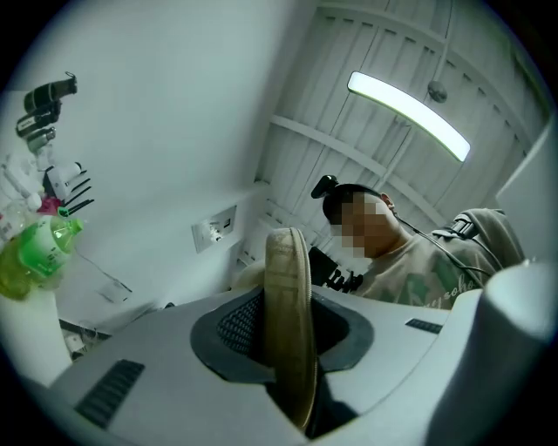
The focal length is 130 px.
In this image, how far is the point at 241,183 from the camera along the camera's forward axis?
169.4cm

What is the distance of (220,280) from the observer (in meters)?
3.138

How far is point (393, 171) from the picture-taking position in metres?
1.100

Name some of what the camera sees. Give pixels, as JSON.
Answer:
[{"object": "case", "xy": [287, 297]}]

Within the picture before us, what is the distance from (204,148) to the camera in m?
0.973

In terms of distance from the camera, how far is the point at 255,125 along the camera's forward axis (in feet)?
4.153

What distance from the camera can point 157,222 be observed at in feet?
2.895

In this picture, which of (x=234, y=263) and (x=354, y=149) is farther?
(x=234, y=263)

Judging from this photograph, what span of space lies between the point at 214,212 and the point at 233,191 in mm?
450

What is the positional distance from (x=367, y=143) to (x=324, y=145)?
0.483 meters

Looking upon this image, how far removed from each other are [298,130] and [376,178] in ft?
3.367

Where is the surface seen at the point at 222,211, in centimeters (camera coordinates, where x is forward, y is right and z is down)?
(137.5, -60.7, -11.1)

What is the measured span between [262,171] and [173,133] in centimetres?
140.9

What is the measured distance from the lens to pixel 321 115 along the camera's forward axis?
4.031ft

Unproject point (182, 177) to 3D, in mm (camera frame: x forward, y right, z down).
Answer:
(956, -821, -381)

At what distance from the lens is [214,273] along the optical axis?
2661mm

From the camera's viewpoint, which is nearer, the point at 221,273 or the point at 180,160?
the point at 180,160

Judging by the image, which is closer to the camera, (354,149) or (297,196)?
(354,149)
